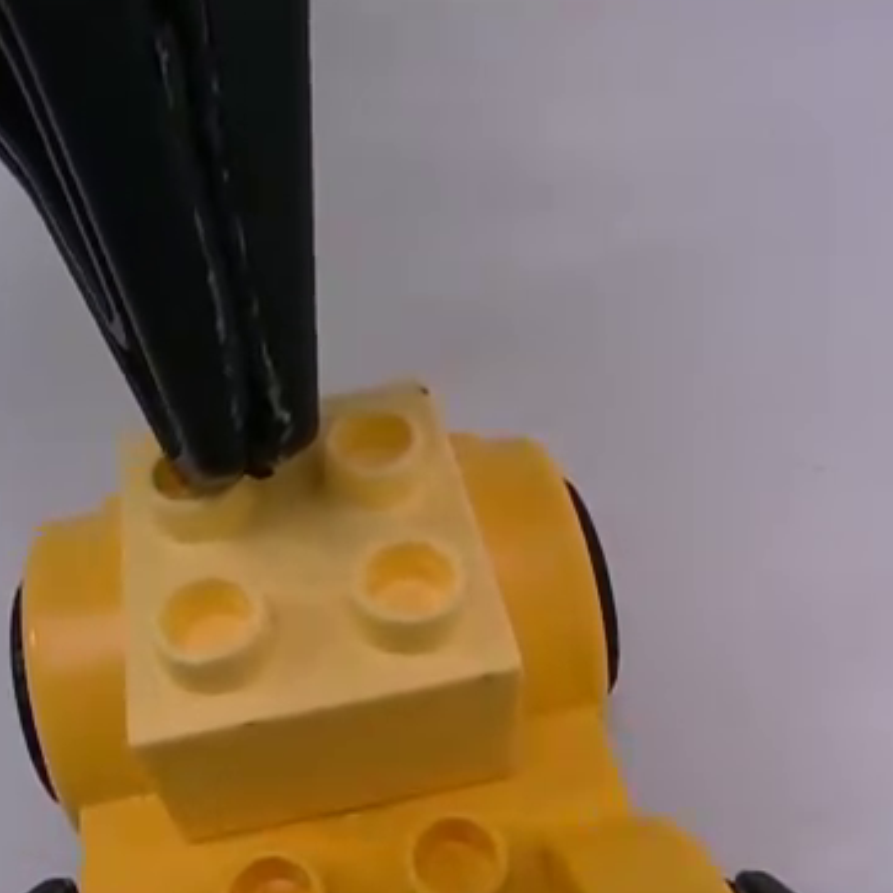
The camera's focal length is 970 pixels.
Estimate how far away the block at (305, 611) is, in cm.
8.3
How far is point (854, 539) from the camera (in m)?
0.128
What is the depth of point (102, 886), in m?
0.088
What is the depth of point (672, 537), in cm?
13.0
